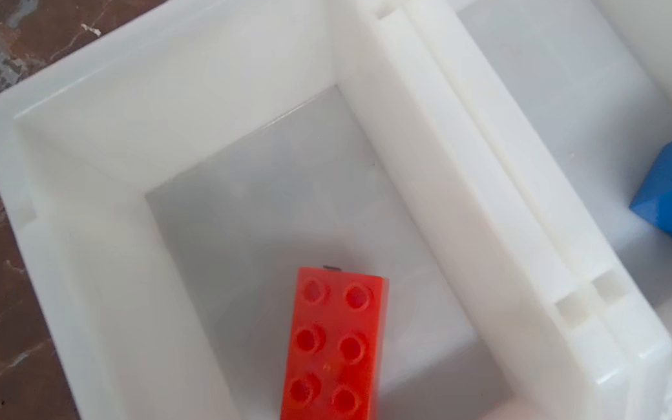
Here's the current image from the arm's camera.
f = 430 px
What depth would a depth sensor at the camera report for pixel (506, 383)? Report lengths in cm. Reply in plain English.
It's roughly 17 cm from the lens.
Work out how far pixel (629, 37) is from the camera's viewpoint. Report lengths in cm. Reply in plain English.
It's about 19 cm away.
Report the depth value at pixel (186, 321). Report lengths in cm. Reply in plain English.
About 17 cm.
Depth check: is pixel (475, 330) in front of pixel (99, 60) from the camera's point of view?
No.
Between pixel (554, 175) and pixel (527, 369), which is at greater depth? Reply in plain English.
My answer is pixel (527, 369).
